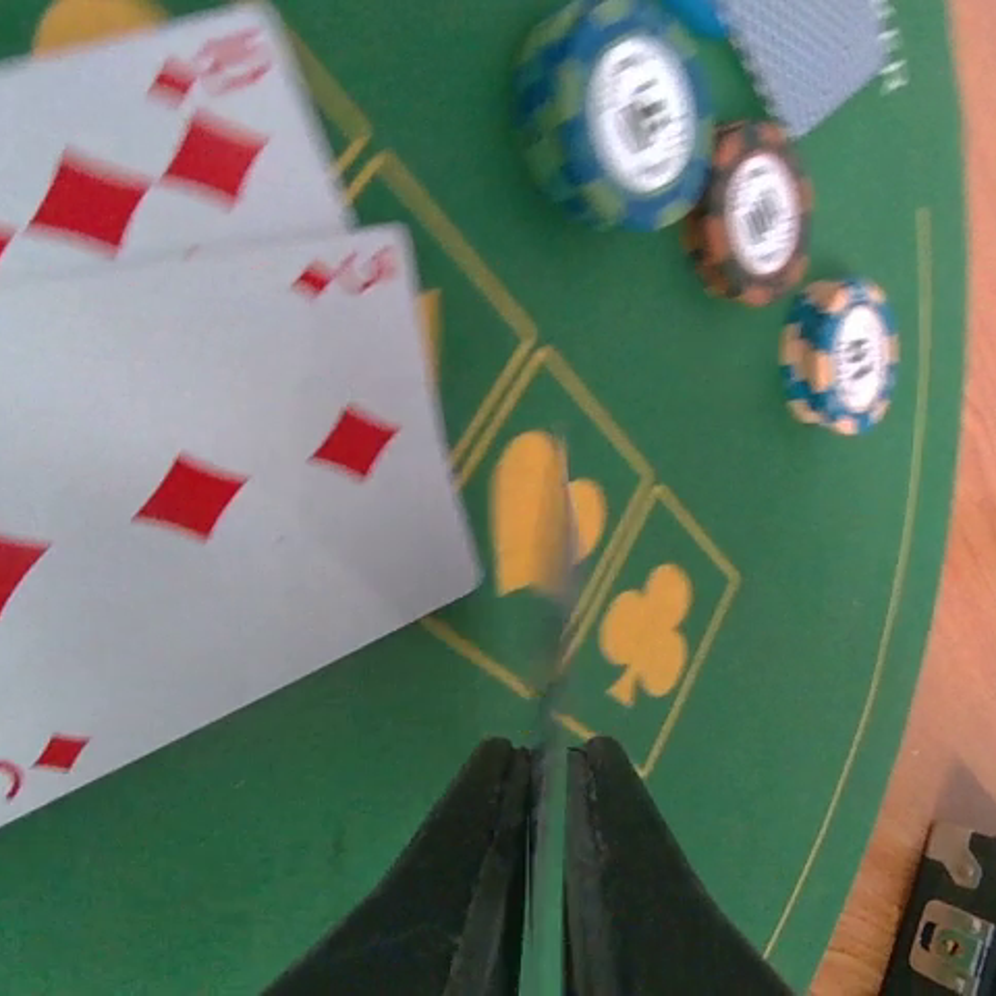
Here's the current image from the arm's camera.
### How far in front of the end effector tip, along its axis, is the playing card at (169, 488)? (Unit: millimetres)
26mm

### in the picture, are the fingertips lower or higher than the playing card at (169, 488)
lower

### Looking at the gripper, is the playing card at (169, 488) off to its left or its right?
left

